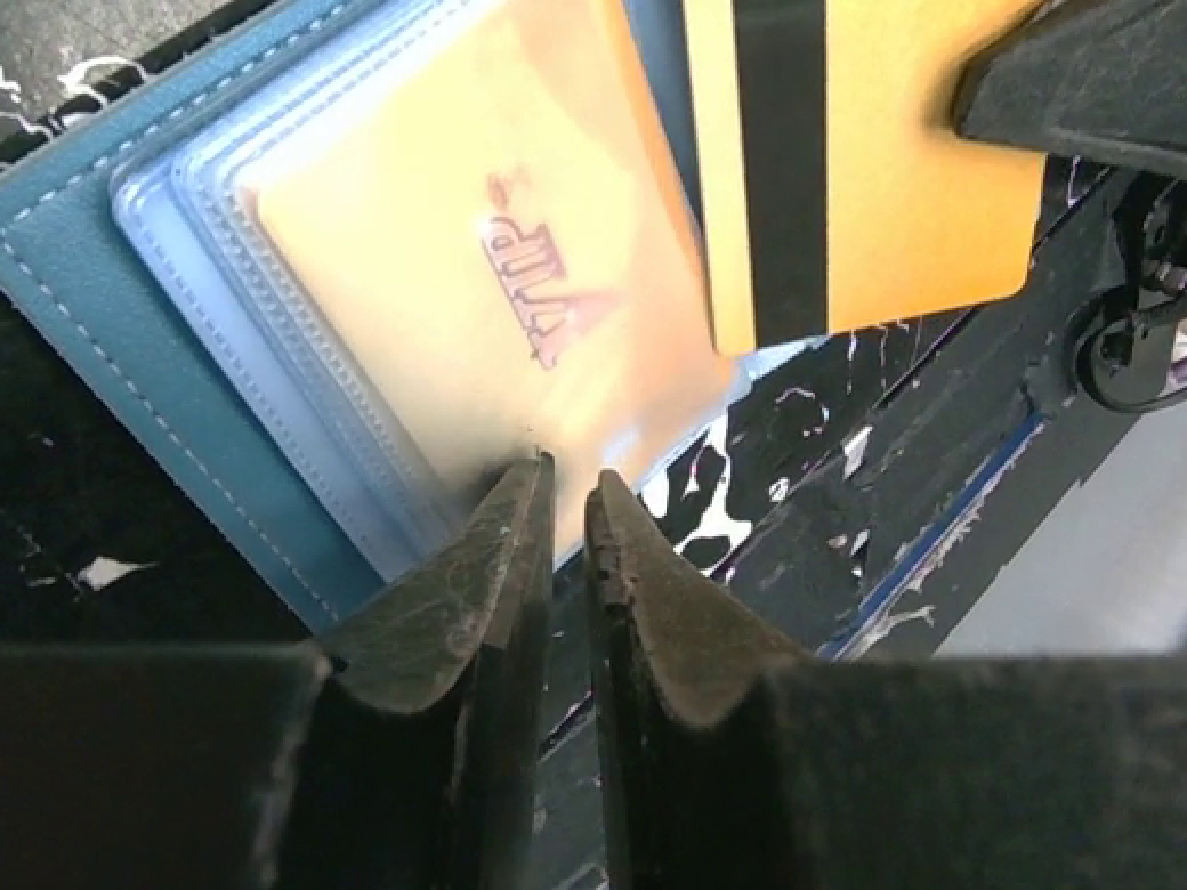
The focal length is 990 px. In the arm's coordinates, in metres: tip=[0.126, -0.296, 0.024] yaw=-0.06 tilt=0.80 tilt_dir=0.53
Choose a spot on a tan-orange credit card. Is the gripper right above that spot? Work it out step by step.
Tan-orange credit card: at (475, 224)
Going straight down, the gripper lands at: (549, 475)
Error right in the image ≈ -0.012 m
Error up in the image ≈ 0.042 m
Image right, in the arm's axes = (cos(yaw), sin(yaw)) = (cos(-0.06), sin(-0.06)) = (0.998, -0.060)
Image up, in the arm's axes = (-sin(yaw), cos(yaw)) = (0.060, 0.998)
Move = error right × image right + error up × image up = -0.012 × (0.998, -0.060) + 0.042 × (0.060, 0.998) = (-0.009, 0.043) m
Target = tip + move = (0.126, -0.296) + (-0.009, 0.043) = (0.117, -0.253) m
Distance to move = √((-0.009)² + 0.043²) = 0.044 m
Lined up (within 0.02 m)? 0.044 ≥ 0.02, so no
